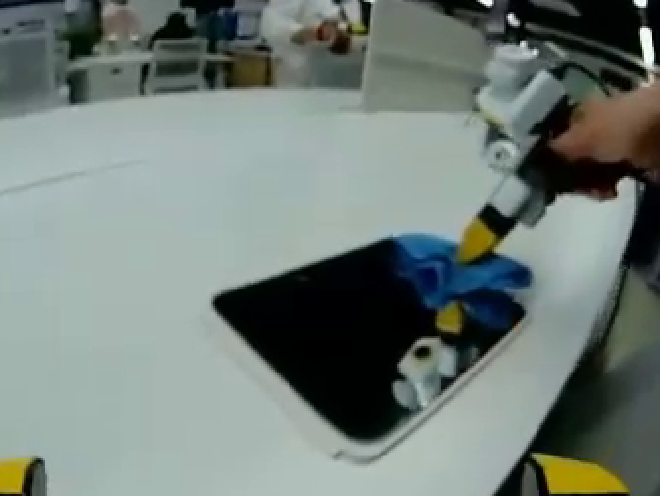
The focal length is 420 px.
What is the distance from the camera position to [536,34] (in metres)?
5.126

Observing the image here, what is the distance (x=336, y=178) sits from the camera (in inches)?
23.56

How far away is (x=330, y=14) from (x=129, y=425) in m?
1.673

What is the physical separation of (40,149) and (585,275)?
2.860 feet

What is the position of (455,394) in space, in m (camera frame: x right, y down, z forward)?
(0.085, 0.094, 0.258)

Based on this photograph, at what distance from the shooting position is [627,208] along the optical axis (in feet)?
2.798

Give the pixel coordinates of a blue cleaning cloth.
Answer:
[461, 269]

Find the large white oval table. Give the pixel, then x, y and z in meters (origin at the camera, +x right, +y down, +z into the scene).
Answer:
(14, 309), at (-0.238, 0.044, 0.251)

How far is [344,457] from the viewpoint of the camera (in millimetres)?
204

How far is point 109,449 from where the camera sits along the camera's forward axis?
0.582 feet

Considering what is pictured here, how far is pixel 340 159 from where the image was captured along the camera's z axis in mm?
695

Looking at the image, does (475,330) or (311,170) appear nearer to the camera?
(475,330)

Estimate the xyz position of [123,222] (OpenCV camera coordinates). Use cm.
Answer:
(-21.3, -2.9, 39.8)

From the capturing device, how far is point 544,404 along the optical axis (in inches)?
10.16

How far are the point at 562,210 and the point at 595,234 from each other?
8.8 cm

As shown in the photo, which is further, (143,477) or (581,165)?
(581,165)

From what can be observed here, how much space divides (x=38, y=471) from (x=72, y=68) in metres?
3.125

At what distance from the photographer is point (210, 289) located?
0.318 metres

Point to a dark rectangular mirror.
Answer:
[350,338]

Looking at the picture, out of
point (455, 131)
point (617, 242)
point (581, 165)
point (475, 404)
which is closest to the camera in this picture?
point (475, 404)
